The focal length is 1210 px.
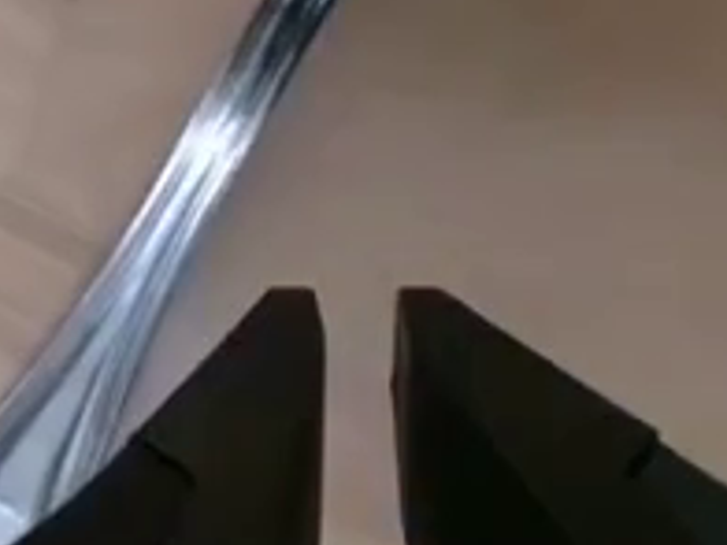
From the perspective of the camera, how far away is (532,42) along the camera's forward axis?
0.367 feet

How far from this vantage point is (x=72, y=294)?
0.14 m

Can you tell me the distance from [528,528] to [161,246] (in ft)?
0.22

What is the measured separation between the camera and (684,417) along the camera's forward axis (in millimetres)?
133

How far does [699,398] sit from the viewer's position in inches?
5.19

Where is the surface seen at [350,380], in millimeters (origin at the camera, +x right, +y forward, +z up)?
(-2, 139, -12)

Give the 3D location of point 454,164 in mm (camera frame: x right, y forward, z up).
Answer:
(9, 121, 11)

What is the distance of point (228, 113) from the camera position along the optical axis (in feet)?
0.40

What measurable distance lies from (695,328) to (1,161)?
0.08 m

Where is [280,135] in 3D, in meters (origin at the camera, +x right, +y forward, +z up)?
(-0.009, 0.122, 0.014)

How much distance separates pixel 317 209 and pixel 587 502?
0.06m

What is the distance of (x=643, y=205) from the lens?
0.12m

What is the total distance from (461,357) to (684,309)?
0.04 metres

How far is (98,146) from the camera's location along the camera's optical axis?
12.7 centimetres

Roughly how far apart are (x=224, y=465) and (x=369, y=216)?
0.06 metres

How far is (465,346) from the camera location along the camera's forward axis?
0.09 metres

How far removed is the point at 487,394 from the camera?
83 mm
